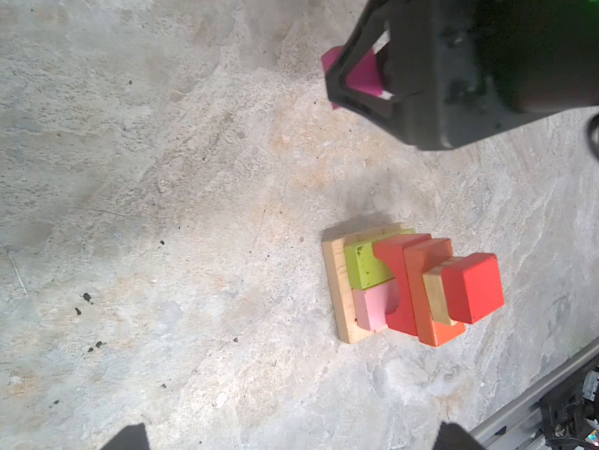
Q1. how far is the spot at (106, 244) from the base plank at pixel (337, 286) in real life
Give it in centimetres. It may not be in the frame, in which case answer skip.
A1. 15.7 centimetres

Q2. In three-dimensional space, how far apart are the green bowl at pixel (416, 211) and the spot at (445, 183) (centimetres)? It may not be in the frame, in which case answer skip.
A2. skip

Q3. At which pixel can you see the tower, and how far away, in centimetres? It may not be in the frame, in which case answer skip.
A3. (405, 286), 23.4 centimetres

Q4. Locate a red cube with one point. It may not be in the frame, in which case answer skip.
A4. (473, 286)

